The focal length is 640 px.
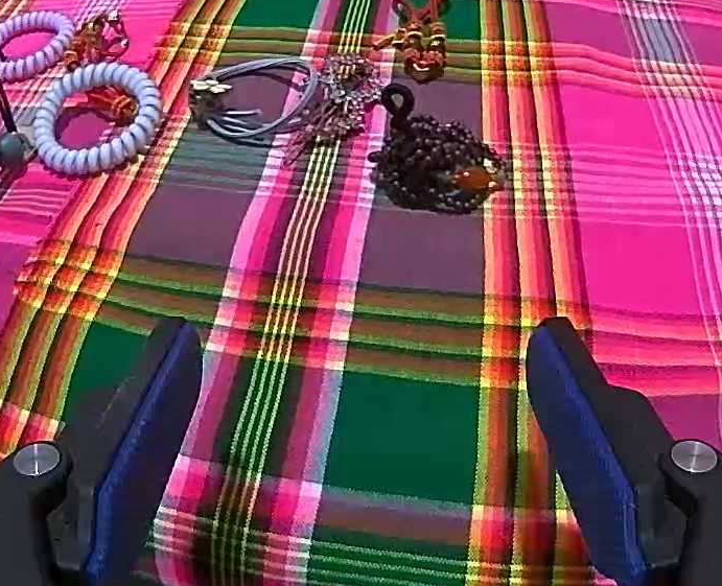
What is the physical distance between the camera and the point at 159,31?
0.884 ft

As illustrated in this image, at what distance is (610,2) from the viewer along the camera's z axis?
27.2 cm

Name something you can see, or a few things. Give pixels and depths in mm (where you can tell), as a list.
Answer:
- orange knot charm [419, 32]: 256 mm
- dark bead bracelet [436, 162]

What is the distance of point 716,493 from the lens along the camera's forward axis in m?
0.071

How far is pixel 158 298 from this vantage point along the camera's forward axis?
0.188 metres

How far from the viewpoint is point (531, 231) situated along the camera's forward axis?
0.198 meters

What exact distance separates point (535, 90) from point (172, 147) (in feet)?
0.465

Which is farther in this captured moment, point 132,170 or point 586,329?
point 132,170

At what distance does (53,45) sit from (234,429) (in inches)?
8.12

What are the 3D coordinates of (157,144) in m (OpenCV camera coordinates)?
(-0.076, -0.054, 0.228)

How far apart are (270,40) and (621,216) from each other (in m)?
0.164

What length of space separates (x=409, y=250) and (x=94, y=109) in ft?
0.479

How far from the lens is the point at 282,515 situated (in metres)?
0.152

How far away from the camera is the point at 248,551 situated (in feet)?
0.485

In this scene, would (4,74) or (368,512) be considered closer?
(368,512)

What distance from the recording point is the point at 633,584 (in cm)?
6.9

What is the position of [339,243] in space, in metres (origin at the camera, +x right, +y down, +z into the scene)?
(-0.007, -0.015, 0.198)

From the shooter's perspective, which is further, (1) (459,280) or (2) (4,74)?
(2) (4,74)
